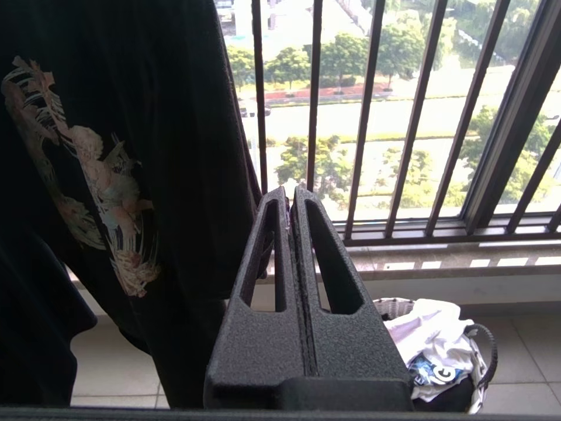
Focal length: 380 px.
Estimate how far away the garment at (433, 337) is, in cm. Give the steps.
Real span: about 21.1 cm
Opposite edges: (420, 299), (452, 387)
Span in pixels = sqrt((452 - 420)^2 + (387 - 299)^2) = 94 px
Depth = focal length * real span / span in pixels = 380 * 21.1 / 94 = 85.3 cm
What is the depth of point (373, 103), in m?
0.931
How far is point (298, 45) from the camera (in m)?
0.835
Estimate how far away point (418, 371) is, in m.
0.849
